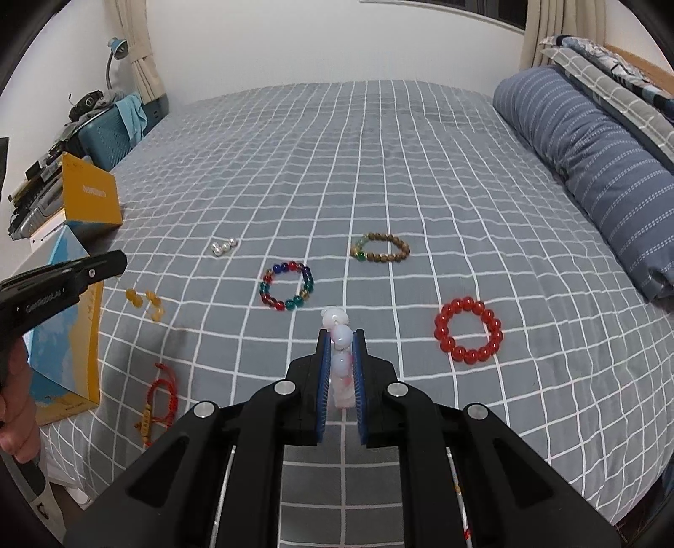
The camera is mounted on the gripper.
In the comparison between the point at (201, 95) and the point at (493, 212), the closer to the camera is the point at (493, 212).
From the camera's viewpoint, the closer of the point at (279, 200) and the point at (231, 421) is the point at (231, 421).
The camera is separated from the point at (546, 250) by 29.6 centimetres.
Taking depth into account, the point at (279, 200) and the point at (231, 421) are 37.5 centimetres apart.
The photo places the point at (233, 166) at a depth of 49.7 centimetres.
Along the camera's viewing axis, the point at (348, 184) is 41.9 centimetres out.
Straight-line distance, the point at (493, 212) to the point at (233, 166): 52.1 centimetres.
